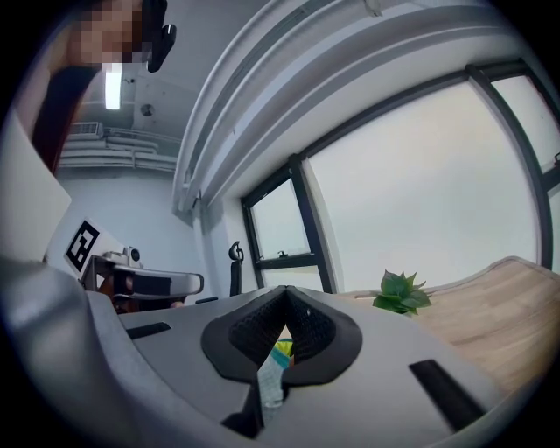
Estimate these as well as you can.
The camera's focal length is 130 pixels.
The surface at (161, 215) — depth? 68.7 in
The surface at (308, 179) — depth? 42.3 in
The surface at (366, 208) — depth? 31.6 in
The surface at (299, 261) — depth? 44.6 in
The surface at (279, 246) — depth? 53.4 in
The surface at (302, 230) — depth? 45.2 in
